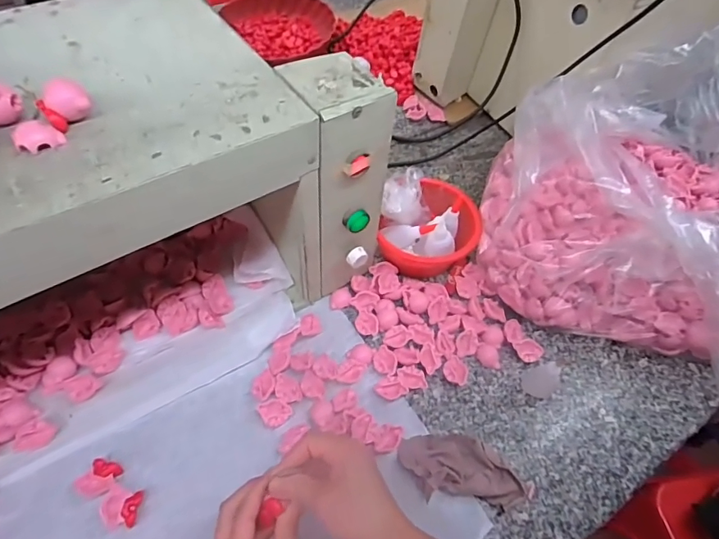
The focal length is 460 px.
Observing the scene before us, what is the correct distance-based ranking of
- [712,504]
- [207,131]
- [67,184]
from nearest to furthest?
[67,184], [207,131], [712,504]

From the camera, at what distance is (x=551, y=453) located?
1.711 feet

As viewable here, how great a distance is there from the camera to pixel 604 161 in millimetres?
564

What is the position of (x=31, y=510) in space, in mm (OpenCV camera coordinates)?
(-317, 234, 448)

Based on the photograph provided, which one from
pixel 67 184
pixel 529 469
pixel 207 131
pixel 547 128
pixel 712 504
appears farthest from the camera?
pixel 712 504

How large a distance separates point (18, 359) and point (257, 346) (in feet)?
0.828

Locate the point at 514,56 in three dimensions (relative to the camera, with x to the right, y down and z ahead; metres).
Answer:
(0.261, -0.360, 0.781)

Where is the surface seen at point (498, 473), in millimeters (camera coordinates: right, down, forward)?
(148, 217, 494)

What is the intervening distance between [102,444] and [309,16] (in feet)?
2.936

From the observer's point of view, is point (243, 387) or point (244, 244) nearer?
point (243, 387)

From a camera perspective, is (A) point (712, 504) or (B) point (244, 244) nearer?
(B) point (244, 244)

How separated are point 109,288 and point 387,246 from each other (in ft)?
1.129

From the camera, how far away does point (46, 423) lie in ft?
1.573

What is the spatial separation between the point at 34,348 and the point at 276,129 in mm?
380

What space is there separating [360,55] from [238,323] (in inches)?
24.86

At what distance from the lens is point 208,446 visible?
1.625ft

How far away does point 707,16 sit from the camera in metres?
0.823

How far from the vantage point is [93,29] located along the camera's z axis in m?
0.435

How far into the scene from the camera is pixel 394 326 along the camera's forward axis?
58.5 centimetres

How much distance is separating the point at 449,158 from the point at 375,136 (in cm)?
40.1

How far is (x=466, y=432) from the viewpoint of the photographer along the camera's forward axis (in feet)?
1.735

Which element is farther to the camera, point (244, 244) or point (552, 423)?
point (244, 244)

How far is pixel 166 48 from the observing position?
0.423 meters
